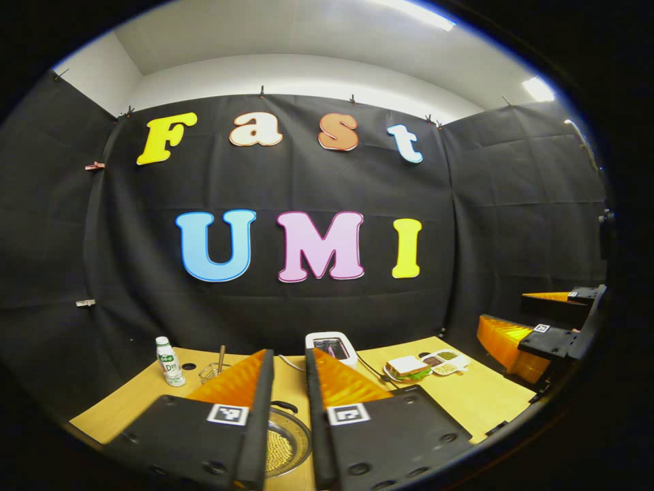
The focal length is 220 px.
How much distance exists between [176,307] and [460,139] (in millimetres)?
1754

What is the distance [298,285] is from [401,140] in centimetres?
95.6

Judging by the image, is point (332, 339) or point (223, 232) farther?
point (223, 232)

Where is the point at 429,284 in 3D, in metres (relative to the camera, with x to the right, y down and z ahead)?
(0.515, 0.209, 0.996)

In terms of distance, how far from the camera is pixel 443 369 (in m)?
0.512

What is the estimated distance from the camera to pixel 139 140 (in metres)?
0.681

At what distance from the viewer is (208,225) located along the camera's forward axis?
785 millimetres

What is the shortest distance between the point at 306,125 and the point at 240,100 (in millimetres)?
379

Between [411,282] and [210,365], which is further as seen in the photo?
[411,282]

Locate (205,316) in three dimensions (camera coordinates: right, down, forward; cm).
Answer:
(-49.7, 33.7, 77.5)

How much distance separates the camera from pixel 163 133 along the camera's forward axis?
28.19 inches

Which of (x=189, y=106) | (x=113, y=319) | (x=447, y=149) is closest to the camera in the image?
(x=113, y=319)

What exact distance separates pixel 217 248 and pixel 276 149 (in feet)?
1.768

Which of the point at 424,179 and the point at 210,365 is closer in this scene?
the point at 210,365

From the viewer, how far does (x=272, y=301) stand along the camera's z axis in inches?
33.13

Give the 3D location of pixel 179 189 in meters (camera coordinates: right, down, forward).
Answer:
(-0.612, -0.276, 0.755)

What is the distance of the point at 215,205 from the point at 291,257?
0.393m

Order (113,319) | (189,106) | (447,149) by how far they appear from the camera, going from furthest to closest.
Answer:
(447,149) > (189,106) > (113,319)

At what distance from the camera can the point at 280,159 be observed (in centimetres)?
85.3

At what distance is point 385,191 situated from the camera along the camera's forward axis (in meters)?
0.949

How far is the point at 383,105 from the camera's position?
3.235ft

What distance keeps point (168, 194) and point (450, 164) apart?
145.1 cm

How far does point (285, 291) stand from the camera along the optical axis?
85.3cm
